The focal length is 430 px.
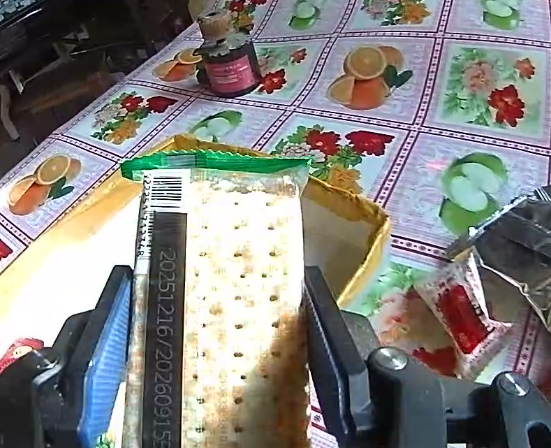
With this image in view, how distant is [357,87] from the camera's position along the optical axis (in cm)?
39.4

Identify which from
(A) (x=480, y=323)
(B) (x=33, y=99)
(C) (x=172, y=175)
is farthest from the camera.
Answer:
(B) (x=33, y=99)

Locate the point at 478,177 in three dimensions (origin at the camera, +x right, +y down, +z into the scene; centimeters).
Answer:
(14.8, -2.9, 28.7)

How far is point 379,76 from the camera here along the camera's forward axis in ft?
1.282

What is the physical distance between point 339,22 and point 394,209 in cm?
27.7

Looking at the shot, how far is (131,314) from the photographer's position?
0.336 ft

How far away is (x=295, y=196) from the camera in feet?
0.409

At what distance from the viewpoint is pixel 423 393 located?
7.3 cm

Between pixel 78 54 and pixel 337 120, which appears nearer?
pixel 337 120

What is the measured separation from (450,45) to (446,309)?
27.5 cm

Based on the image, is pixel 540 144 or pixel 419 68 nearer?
pixel 540 144

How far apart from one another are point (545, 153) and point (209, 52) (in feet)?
1.073

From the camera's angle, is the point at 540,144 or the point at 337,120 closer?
the point at 540,144

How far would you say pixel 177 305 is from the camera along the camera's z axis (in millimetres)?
104

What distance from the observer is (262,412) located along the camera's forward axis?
0.310 feet

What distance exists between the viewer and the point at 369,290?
250 millimetres

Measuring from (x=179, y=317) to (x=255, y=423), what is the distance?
0.032m

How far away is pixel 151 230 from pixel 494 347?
17.9cm

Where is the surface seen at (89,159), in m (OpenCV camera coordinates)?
(-0.189, -0.063, 0.405)

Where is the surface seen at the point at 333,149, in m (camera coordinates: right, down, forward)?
(0.048, -0.059, 0.345)

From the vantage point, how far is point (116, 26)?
1.622 metres

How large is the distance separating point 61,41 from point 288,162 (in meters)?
1.915

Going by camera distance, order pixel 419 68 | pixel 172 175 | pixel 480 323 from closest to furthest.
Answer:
pixel 172 175
pixel 480 323
pixel 419 68
